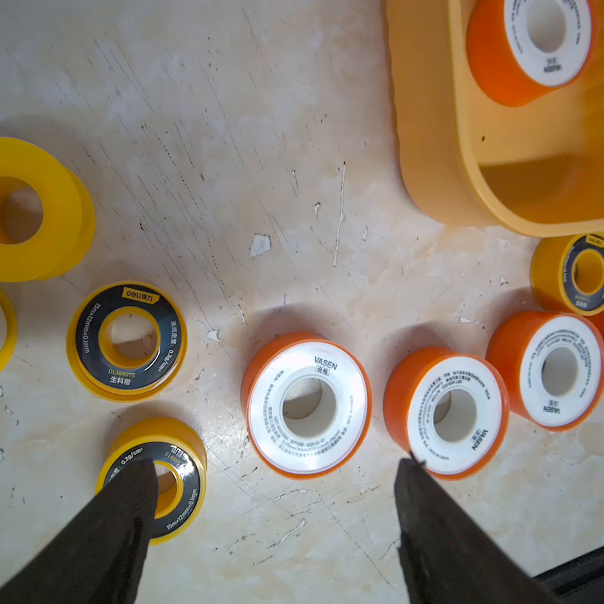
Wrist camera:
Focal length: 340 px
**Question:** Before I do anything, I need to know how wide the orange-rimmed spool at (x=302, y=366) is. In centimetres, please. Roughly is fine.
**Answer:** 7

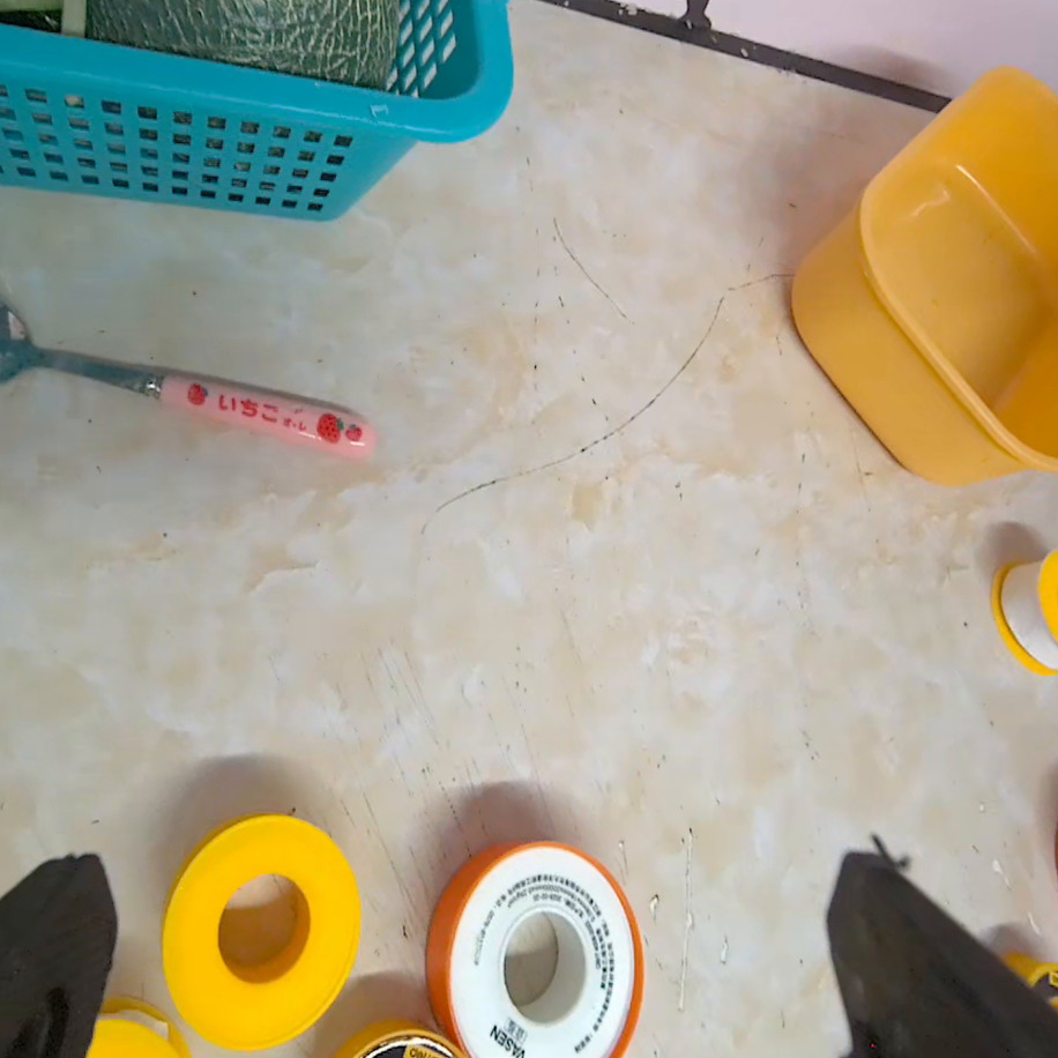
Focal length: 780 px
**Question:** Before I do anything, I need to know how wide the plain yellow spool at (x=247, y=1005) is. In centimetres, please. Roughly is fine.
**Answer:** 6

